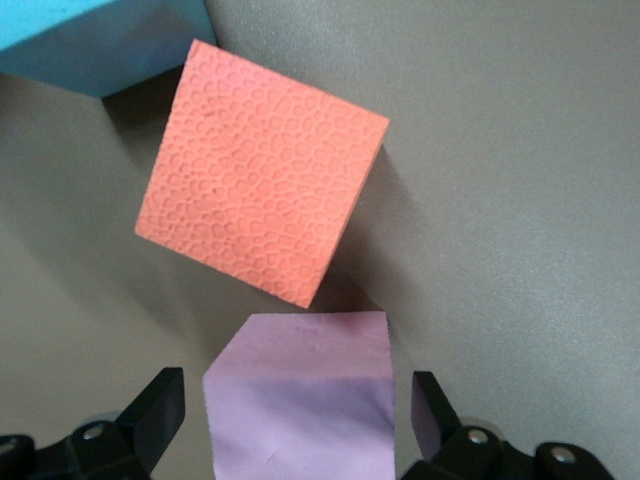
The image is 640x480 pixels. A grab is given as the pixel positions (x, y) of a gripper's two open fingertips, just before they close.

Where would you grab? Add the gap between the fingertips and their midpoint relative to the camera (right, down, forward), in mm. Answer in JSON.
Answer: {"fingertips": [[208, 269], [333, 67]], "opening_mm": 88, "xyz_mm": [-21, -26, 143]}

